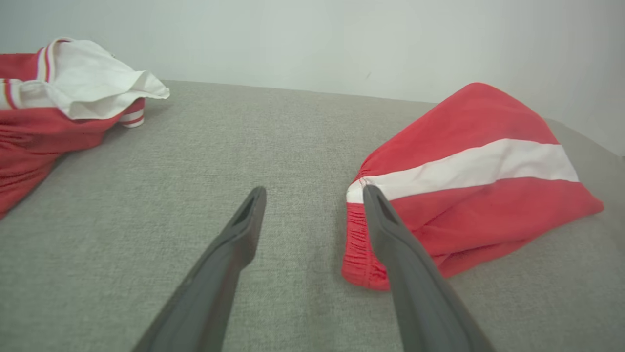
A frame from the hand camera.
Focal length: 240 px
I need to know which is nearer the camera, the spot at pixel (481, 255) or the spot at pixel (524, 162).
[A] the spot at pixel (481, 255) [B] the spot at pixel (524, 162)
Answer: A
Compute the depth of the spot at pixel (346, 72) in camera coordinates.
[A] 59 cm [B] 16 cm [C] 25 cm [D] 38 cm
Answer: A
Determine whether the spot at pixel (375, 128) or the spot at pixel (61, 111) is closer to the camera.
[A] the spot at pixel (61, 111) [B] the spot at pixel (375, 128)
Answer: A
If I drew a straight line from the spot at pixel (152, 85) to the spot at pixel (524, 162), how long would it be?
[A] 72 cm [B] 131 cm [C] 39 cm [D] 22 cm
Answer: C
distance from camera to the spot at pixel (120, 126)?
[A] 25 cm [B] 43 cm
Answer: A
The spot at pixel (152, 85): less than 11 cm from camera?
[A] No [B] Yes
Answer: A
